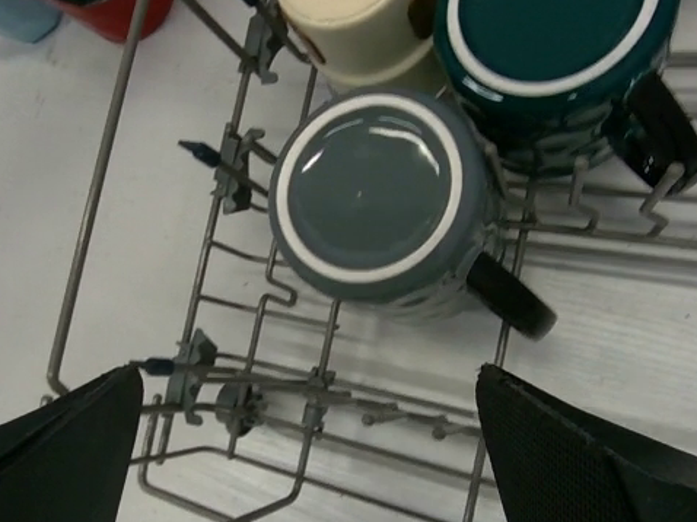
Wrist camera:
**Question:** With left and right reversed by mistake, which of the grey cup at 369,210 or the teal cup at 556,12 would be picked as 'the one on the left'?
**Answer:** the teal cup

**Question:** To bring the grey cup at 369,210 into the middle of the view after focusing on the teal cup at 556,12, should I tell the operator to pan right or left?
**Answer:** left

